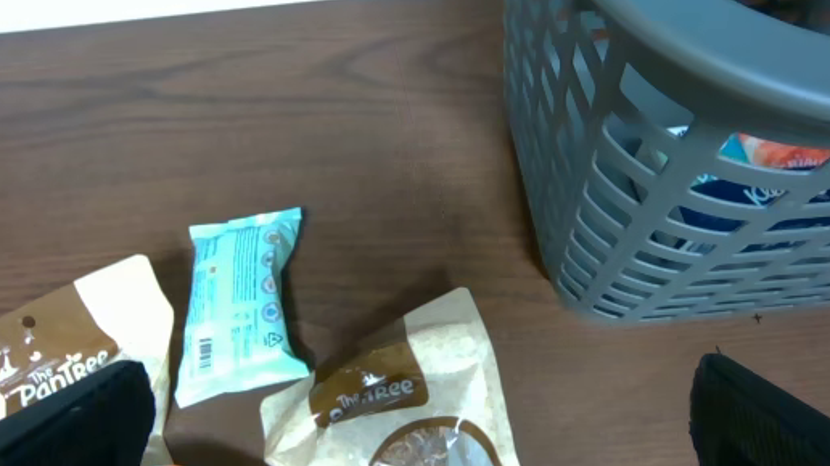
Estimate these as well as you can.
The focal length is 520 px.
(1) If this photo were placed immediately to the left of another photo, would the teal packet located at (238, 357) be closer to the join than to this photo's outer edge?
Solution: no
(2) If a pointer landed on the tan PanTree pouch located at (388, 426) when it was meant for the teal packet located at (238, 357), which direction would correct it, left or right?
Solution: left
